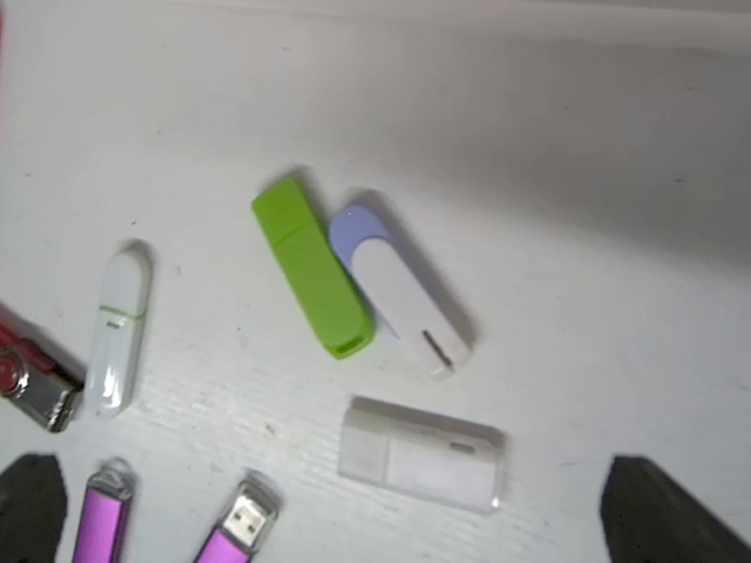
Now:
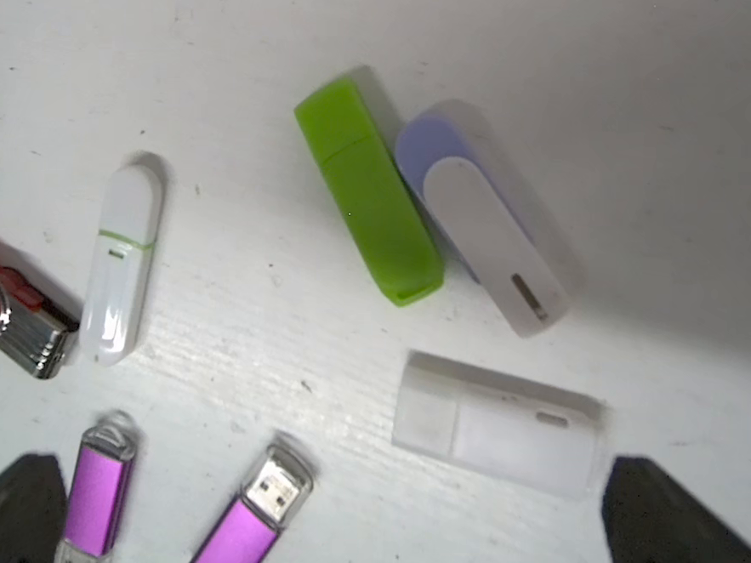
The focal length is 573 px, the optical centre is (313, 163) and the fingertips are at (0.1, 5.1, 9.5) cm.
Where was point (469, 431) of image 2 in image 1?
[398, 461]
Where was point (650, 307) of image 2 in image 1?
[533, 352]
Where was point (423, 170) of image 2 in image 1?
[352, 249]
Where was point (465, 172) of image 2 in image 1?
[383, 249]
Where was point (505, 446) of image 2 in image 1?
[428, 472]
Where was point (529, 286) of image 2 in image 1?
[436, 339]
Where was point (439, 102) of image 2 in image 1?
[362, 193]
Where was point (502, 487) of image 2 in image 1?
[430, 508]
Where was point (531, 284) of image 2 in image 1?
[437, 338]
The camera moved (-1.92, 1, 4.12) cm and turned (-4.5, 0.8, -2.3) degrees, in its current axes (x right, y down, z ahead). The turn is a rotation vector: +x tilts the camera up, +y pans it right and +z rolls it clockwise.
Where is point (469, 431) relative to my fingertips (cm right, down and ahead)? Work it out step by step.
Match in image 1: (398, 461)
Lens distortion: small
Corrected for the turn = (398, 461) rotated by (4.5, -0.8, 2.3) degrees = (376, 408)
Disparity in x = 376 - 469 = -93 px
Pixels from centre = 376 - 313 = 63 px
Depth = (focal length · move right - pixels from centre · move ahead) / disparity = (573 · (-1.92) - 63 · 4.12) / (-93) = (-1100.16 - 259.56) / (-93) = -1359.72 / (-93) = 14.6 cm
Right of the camera ≈ 4.0 cm
Down from the camera ≈ 6.4 cm
Offset = (right, down, depth) - fingertips = (4.0, 6.4, 14.6) - (0.1, 5.1, 9.5) = (3.9, 1.3, 5.1) cm
If I closed now, would that point be between the fingertips? no
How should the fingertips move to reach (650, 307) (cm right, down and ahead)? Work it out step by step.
Match in image 1: (533, 352)
Lens distortion: small
Corrected for the turn = (533, 352) rotated by (4.5, -0.8, 2.3) degrees = (512, 311)
Disparity in x = 512 - 650 = -138 px
Pixels from centre = 512 - 313 = 199 px
Depth = (focal length · move right - pixels from centre · move ahead) / disparity = (573 · (-1.92) - 199 · 4.12) / (-138) = (-1100.16 - 819.88) / (-138) = -1920.04 / (-138) = 13.9 cm
Right of the camera ≈ 8.2 cm
Down from the camera ≈ 3.3 cm
Offset = (right, down, depth) - fingertips = (8.2, 3.3, 13.9) - (0.1, 5.1, 9.5) = (8.1, -1.8, 4.4) cm
If I closed now, would that point be between the fingertips? no
